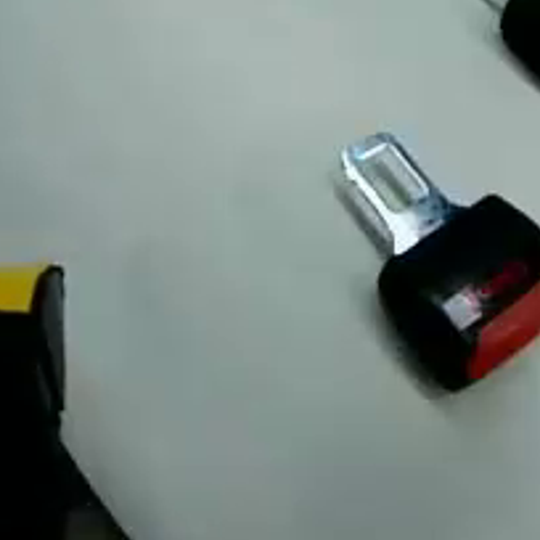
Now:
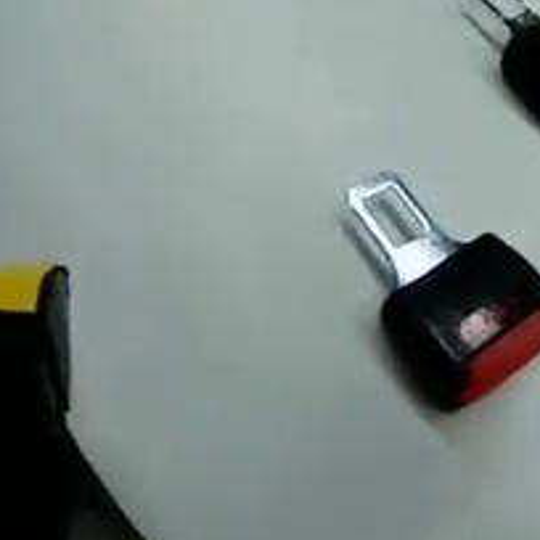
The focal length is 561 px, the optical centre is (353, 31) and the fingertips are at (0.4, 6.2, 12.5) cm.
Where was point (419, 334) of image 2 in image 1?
[421, 306]
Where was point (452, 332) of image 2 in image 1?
[456, 303]
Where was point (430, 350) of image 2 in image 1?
[433, 323]
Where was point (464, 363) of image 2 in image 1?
[470, 336]
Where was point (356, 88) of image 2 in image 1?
[349, 52]
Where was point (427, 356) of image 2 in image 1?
[430, 329]
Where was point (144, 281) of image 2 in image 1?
[132, 262]
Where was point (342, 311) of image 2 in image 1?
[339, 282]
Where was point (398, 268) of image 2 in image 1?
[395, 235]
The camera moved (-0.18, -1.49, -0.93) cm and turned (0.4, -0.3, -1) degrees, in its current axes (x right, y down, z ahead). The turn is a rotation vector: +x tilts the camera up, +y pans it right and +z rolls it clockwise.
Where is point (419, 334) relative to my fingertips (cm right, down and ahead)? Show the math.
In image 1: (421, 306)
Lens distortion: too large to triangulate
Depth by eye ≈ 15.2 cm
Right of the camera ≈ 2.0 cm
Down from the camera ≈ 9.2 cm
From the fingertips = (right, down, depth) - fingertips = (2.0, 9.2, 15.2) - (0.4, 6.2, 12.5) = (1.6, 3.0, 2.7) cm
Between the fingers? no
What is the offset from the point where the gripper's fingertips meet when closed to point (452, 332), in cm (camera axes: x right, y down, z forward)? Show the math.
In image 1: (456, 303)
Lens distortion: too large to triangulate
Depth by eye ≈ 14.9 cm
Right of the camera ≈ 3.0 cm
Down from the camera ≈ 9.0 cm
From the fingertips = (right, down, depth) - fingertips = (3.0, 9.0, 14.9) - (0.4, 6.2, 12.5) = (2.6, 2.8, 2.4) cm
Between the fingers? no
